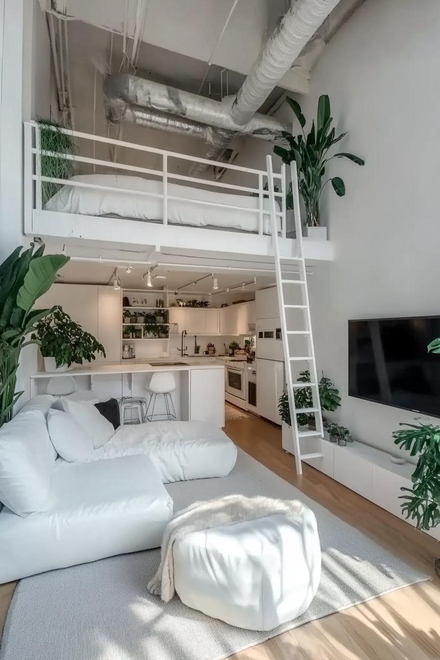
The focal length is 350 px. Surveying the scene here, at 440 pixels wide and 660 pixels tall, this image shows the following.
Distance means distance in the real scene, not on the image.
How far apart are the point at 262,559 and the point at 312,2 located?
150 inches

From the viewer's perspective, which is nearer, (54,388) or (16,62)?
(16,62)

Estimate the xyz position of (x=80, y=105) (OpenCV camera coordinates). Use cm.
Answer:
(-198, -320, 496)

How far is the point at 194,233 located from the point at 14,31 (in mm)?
1923

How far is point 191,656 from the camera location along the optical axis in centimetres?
150

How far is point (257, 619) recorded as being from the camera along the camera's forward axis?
1612 mm

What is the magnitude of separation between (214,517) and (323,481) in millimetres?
1852

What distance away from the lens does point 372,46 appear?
329 cm

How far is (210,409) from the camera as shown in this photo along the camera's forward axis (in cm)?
482

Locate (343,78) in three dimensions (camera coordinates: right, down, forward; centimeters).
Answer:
(130, -264, 366)

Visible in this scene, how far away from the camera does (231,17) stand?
3.52m

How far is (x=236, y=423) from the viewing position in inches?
213

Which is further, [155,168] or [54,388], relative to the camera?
[155,168]

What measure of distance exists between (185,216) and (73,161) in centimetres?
105

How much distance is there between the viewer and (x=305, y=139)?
427 cm

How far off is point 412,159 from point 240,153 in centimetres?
374

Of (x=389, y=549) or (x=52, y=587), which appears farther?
(x=389, y=549)

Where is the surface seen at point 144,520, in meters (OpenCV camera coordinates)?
(-0.46, 1.17, 2.14)

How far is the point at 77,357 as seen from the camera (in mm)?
3840

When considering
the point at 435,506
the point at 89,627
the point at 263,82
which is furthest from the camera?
the point at 263,82

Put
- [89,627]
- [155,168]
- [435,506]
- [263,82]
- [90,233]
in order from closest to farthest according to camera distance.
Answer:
[89,627]
[435,506]
[90,233]
[263,82]
[155,168]

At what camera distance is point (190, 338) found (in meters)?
7.85

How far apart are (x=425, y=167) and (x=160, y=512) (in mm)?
3221
